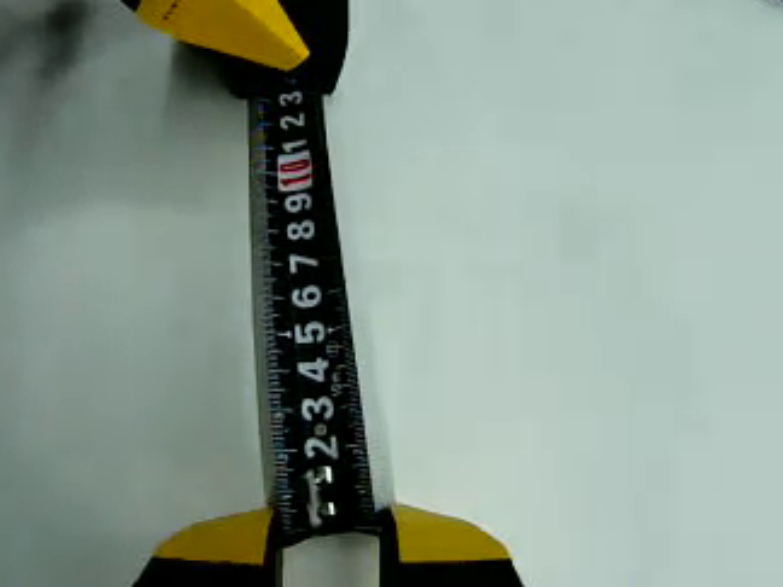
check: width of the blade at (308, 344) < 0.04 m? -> Yes.
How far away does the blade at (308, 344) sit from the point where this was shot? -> Roughly 4.9 in from the viewpoint.
